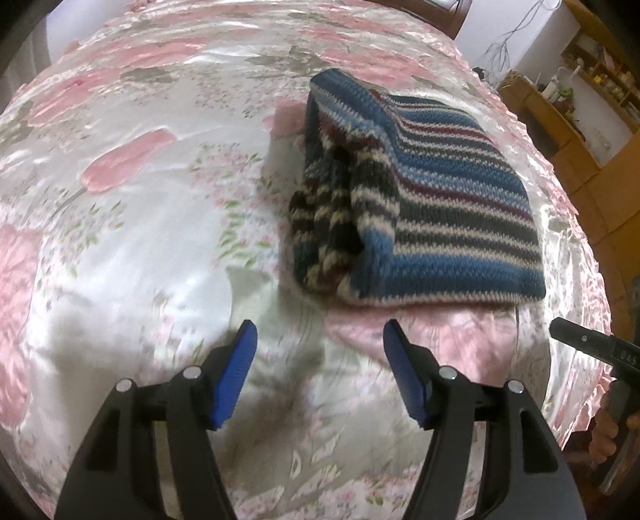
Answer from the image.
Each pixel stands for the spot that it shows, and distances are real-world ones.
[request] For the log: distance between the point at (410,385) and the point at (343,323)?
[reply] approx 8.6cm
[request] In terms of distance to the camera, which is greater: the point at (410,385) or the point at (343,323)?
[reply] My answer is the point at (343,323).
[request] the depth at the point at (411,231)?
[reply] About 16.7cm from the camera.
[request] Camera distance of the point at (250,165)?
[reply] Maybe 19.5cm.
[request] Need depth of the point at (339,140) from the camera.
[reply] The depth is 13.9cm.
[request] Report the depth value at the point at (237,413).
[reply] 11.4cm, roughly.
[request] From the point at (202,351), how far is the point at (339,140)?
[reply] Around 14.6cm.
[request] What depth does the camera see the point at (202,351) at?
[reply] 11.9cm, roughly.
